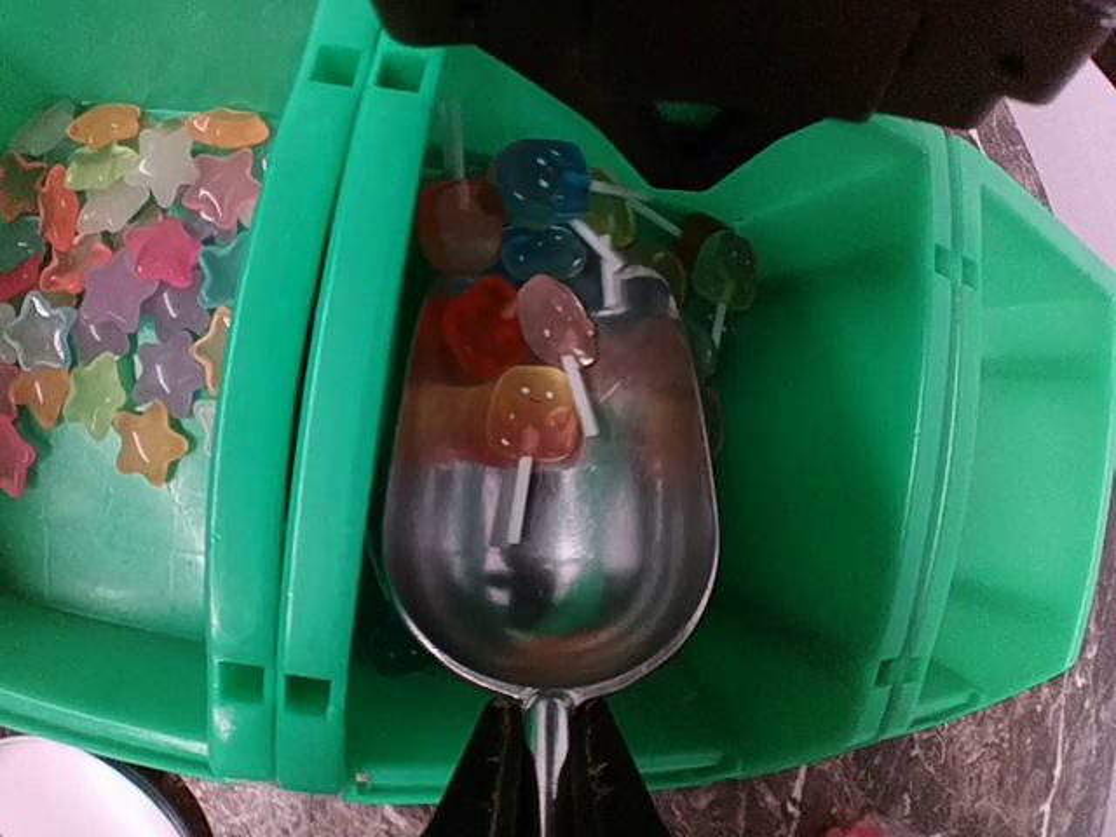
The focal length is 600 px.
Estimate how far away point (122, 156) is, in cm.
13.6
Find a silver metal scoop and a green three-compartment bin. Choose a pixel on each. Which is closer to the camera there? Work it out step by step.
Silver metal scoop: at (560, 618), depth: about 9.7 cm
Green three-compartment bin: at (142, 588), depth: about 13.4 cm
Compare the depths: 9.7 < 13.4
Answer: silver metal scoop
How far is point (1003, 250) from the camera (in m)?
0.136
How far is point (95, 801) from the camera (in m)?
0.118
